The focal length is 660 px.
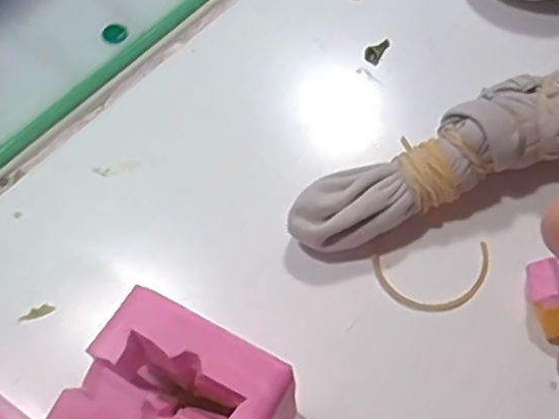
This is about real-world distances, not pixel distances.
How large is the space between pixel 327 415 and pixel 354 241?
0.06m

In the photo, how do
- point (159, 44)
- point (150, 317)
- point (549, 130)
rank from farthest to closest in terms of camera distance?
point (159, 44) → point (549, 130) → point (150, 317)

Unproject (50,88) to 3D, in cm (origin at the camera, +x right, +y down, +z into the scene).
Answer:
(-9.6, -5.2, 29.3)

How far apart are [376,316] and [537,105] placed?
4.05 inches

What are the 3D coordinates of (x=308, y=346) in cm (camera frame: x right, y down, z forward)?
(1.1, 5.0, 25.2)

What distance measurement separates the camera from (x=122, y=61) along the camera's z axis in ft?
0.99

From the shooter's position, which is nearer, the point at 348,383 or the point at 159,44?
the point at 348,383

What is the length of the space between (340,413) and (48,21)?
209 mm

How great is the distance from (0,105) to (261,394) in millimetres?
181

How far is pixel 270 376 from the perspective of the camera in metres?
0.18

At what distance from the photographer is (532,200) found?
0.882ft

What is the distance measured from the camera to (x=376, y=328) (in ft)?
0.83

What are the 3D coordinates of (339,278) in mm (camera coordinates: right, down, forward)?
(24, 27, 262)

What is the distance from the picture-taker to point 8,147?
0.29 meters

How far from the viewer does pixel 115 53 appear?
11.79 inches

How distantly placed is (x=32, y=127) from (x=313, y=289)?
136mm

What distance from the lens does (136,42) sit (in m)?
0.30

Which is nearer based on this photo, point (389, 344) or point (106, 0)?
point (389, 344)

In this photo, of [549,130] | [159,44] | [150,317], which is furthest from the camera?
[159,44]

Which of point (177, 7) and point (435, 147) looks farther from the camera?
point (177, 7)

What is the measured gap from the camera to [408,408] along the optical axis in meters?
0.24

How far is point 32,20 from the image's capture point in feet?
1.00

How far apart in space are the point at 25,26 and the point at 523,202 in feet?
0.76
